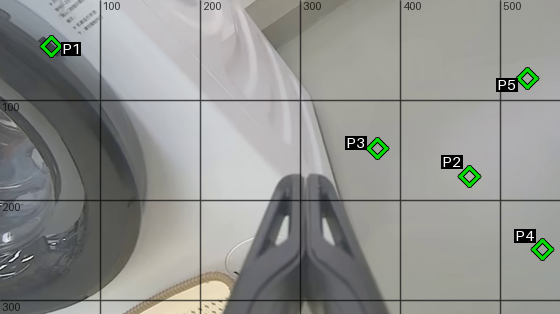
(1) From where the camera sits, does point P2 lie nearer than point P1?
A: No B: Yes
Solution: A: No
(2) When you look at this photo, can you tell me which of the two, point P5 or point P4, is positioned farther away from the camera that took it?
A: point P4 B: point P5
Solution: B: point P5
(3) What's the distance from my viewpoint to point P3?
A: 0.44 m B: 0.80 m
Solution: B: 0.80 m
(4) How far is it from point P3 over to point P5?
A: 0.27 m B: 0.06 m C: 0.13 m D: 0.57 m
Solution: A: 0.27 m
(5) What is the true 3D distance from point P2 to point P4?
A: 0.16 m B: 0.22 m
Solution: A: 0.16 m
